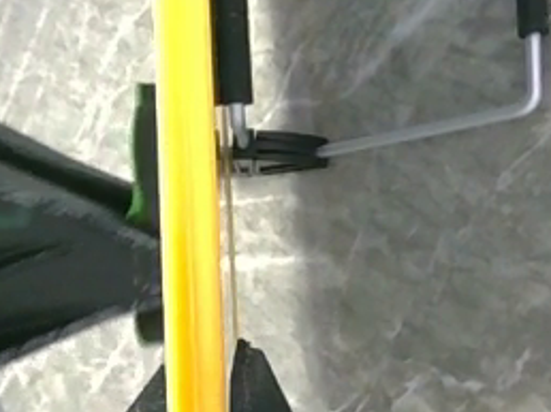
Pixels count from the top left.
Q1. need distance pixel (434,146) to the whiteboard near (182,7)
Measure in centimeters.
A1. They're about 24cm apart.

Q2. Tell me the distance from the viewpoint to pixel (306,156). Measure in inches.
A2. Looks like 14in.

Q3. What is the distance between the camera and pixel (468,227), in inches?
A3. The camera is 12in from pixel (468,227).

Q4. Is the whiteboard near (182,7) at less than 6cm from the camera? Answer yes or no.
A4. no

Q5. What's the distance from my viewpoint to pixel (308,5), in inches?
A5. It's about 15in away.

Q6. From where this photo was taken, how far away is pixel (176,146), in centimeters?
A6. It's roughly 9cm from the lens.

